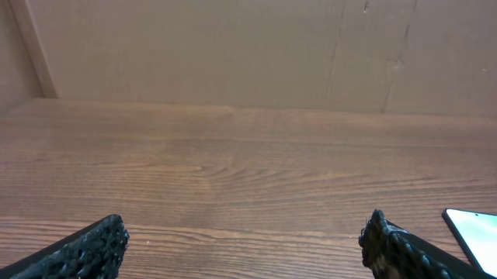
To line the gripper up with the phone at pixel (471, 225), it needs to move 27.3 centimeters right.
Along where the gripper points, the separation between its tips and the phone at pixel (471, 225) is 15.8 centimeters.
